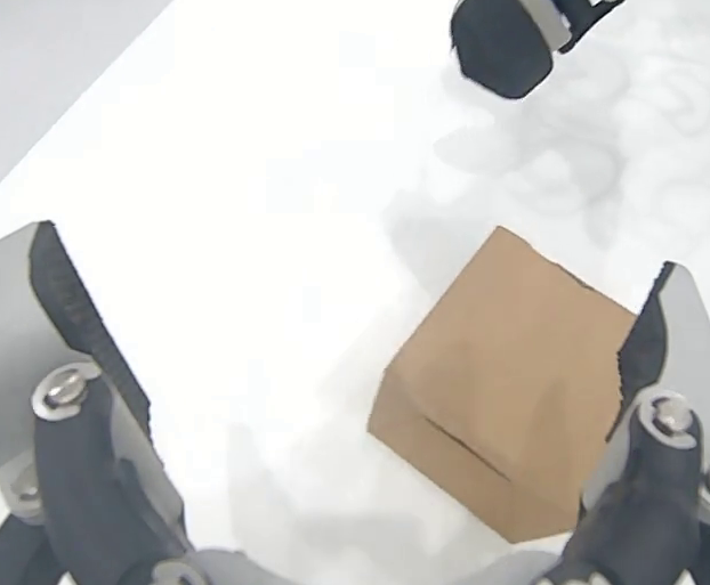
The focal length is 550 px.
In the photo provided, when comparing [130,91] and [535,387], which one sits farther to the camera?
[130,91]

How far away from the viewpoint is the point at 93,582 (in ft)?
0.223

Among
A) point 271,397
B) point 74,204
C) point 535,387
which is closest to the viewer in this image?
point 535,387

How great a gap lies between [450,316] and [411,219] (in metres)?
0.132

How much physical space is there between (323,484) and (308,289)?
0.097 metres

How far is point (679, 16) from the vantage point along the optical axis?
43.3 centimetres

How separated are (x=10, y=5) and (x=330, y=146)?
4.748ft

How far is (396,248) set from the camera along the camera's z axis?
306 mm

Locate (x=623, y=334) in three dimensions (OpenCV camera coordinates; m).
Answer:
(0.097, 0.016, 0.195)

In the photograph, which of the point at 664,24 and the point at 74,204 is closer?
the point at 74,204

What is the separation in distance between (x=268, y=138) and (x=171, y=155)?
0.194 ft

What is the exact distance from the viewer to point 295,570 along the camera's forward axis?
227 millimetres

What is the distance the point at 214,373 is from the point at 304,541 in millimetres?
85

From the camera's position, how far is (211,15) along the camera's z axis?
1.278 ft

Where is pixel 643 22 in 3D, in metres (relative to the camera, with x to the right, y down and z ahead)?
(0.242, -0.226, 0.424)

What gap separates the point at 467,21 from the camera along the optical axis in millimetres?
247

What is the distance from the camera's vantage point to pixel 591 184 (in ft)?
1.107

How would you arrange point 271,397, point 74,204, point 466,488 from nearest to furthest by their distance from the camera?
point 466,488 < point 271,397 < point 74,204

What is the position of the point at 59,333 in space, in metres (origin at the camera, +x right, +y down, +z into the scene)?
(-0.050, 0.007, 0.095)

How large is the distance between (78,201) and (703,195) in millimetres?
386

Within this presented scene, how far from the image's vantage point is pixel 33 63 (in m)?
1.221

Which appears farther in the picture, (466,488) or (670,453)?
(466,488)

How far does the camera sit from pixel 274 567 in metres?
0.227
